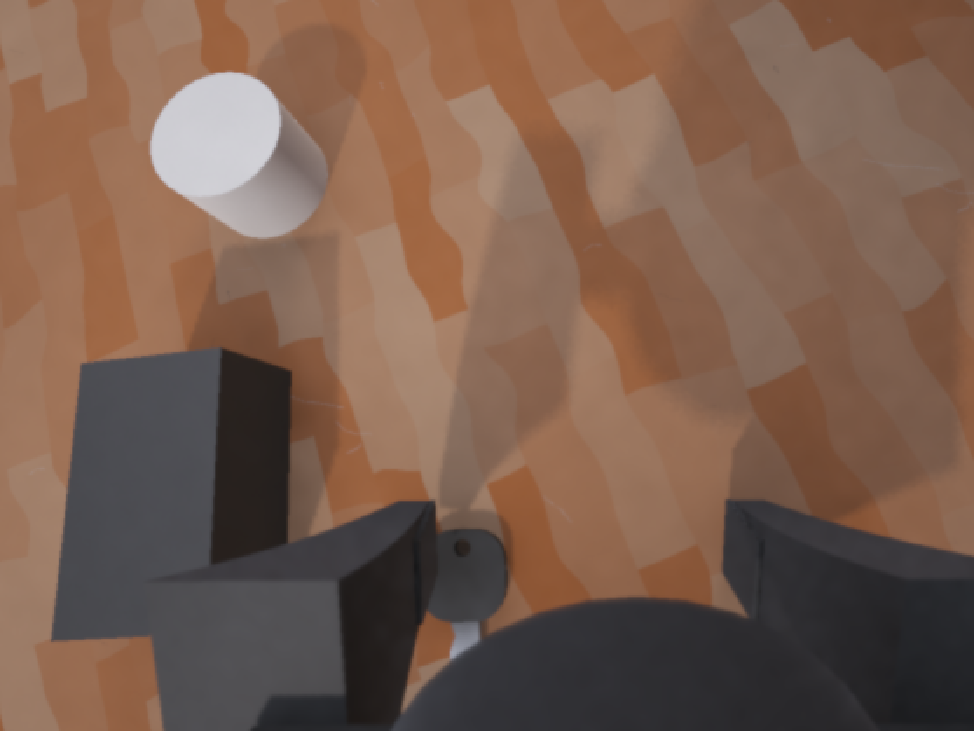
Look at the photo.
How far is the key from my fingertips? Measure in inches. Leave out the unit.
1.1
Where is the block left-right relative to the gripper fingers, and how far? Measure in inches.
left: 3.4
Fingers closer to the cap or the point at (610, 384)?
point at (610, 384)
